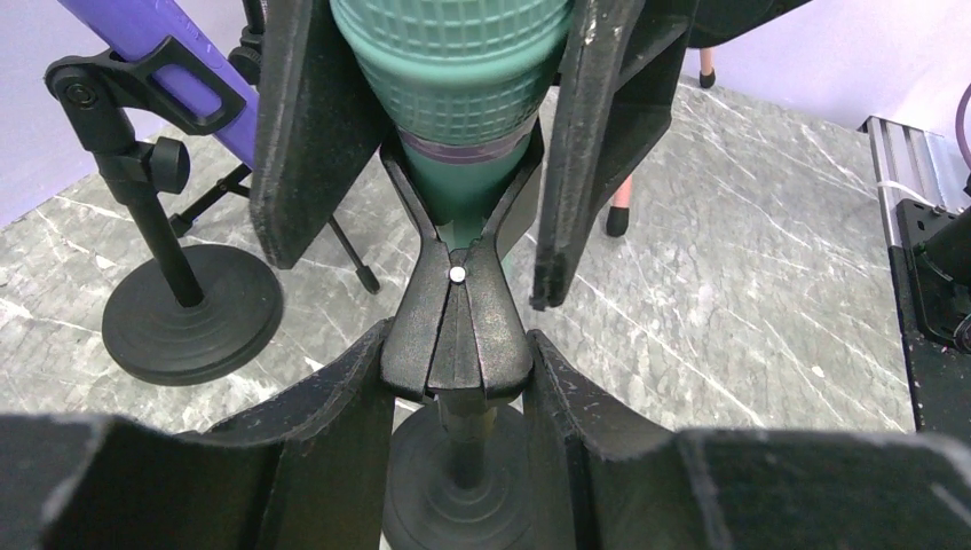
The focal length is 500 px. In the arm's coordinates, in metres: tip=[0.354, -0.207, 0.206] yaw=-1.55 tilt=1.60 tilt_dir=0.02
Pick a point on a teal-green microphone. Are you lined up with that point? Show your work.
Teal-green microphone: at (456, 56)
Going straight down, the gripper lands at: (464, 336)
Error right in the image ≈ -0.005 m
Error up in the image ≈ -0.007 m (as if seen from straight overhead; perspective puts the point's pixel above the landing spot)
Image right, in the arm's axes = (cos(yaw), sin(yaw)) = (cos(-1.55), sin(-1.55)) = (0.021, -1.000)
Image up, in the arm's axes = (-sin(yaw), cos(yaw)) = (1.000, 0.021)
Move = error right * image right + error up * image up = -0.005 * (0.021, -1.000) + (-0.007) * (1.000, 0.021) = (-0.007, 0.005) m
Target = tip + move = (0.354, -0.207) + (-0.007, 0.005) = (0.347, -0.202) m
Distance to move = sqrt((-0.007)^2 + 0.005^2) = 0.009 m
Lined up (within 0.02 m)? 0.009 < 0.02, so yes
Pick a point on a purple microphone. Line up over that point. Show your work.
Purple microphone: at (133, 23)
Going straight down, the gripper lands at: (464, 336)
Error right in the image ≈ -0.143 m
Error up in the image ≈ 0.126 m
Image right, in the arm's axes = (cos(yaw), sin(yaw)) = (cos(-1.55), sin(-1.55)) = (0.021, -1.000)
Image up, in the arm's axes = (-sin(yaw), cos(yaw)) = (1.000, 0.021)
Move = error right * image right + error up * image up = -0.143 * (0.021, -1.000) + 0.126 * (1.000, 0.021) = (0.123, 0.146) m
Target = tip + move = (0.354, -0.207) + (0.123, 0.146) = (0.477, -0.061) m
Distance to move = sqrt(0.123^2 + 0.146^2) = 0.191 m
Lined up before the move (within 0.02 m)? 0.191 >= 0.02, so no
